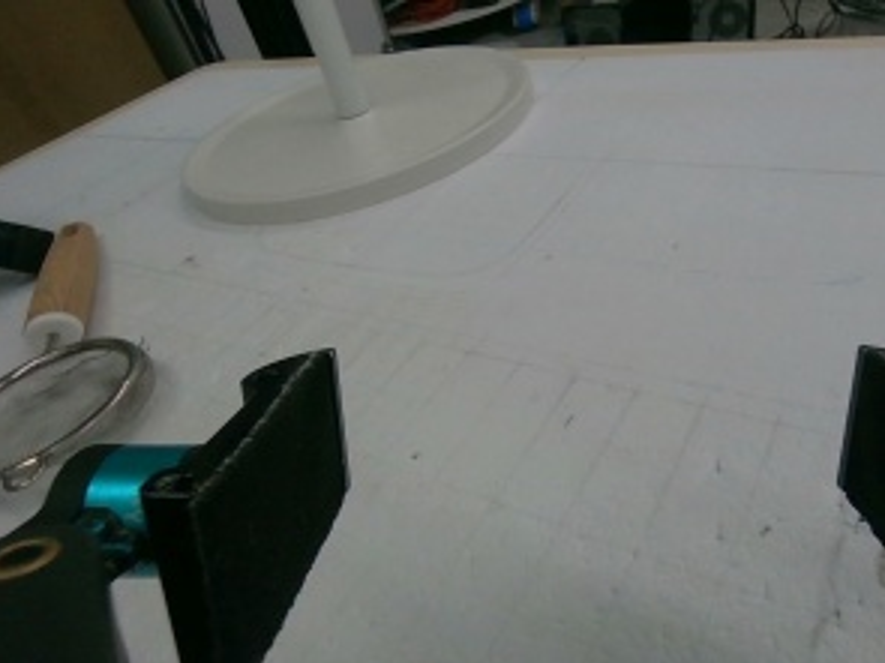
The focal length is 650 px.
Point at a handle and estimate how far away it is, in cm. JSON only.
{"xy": [58, 310], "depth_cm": 25.7}
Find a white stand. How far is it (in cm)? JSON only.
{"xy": [346, 142], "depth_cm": 35.3}
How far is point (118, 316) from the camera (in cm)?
28.2
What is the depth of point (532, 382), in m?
0.20
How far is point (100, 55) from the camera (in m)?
1.73
